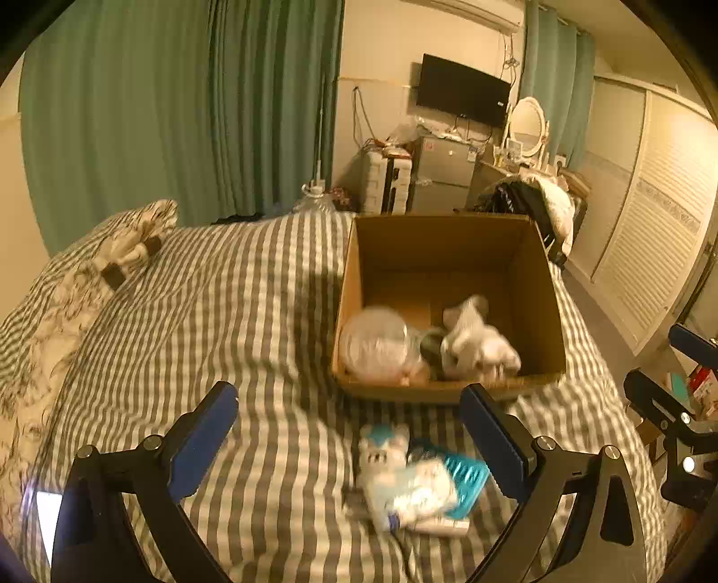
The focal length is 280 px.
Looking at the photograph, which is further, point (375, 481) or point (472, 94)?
point (472, 94)

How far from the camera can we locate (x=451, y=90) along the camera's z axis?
1369 millimetres

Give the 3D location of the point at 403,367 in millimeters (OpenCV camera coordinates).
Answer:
(50, 55, 241)

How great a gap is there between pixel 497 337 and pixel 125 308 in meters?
0.539

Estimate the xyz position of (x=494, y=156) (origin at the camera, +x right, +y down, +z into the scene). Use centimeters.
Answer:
(103.1, -106.3, 154.1)

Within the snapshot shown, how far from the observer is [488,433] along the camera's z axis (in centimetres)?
7.8

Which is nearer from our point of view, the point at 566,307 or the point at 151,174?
the point at 566,307

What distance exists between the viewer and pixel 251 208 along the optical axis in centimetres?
199.0

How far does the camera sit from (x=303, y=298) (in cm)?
32.0

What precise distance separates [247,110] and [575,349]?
2128mm

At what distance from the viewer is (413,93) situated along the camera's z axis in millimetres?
1448

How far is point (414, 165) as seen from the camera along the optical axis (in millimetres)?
1521

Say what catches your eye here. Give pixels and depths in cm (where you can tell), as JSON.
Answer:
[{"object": "white plush toy", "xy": [475, 341], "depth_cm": 23.9}, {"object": "striped bed", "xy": [225, 314], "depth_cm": 30.0}, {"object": "clear plastic container", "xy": [381, 345]}, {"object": "patterned pillow", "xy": [126, 251], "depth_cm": 33.4}, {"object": "small fridge", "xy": [442, 175], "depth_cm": 152.4}, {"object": "white packet", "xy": [421, 493], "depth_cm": 17.3}]

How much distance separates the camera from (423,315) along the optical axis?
1.084 ft

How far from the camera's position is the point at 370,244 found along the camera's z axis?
323 mm

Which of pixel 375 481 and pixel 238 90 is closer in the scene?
pixel 375 481

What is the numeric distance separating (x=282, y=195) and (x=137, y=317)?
1.825 metres

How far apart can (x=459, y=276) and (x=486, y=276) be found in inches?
1.56
